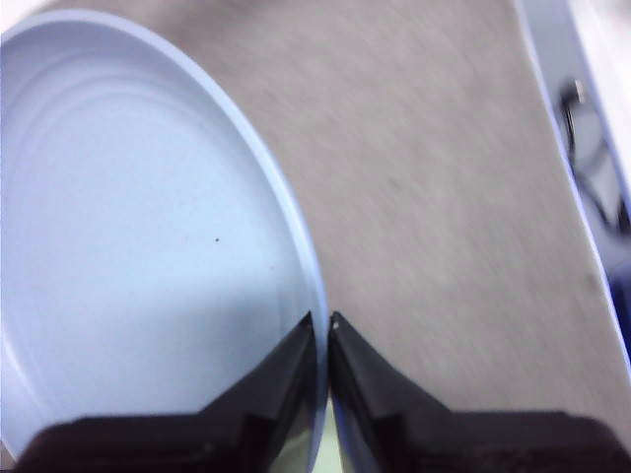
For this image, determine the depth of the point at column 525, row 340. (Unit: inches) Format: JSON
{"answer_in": 12.1}
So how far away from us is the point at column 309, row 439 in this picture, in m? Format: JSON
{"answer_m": 0.111}
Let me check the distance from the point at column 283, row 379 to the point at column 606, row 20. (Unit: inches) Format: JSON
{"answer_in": 15.7}
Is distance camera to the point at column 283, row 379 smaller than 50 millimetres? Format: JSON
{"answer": false}
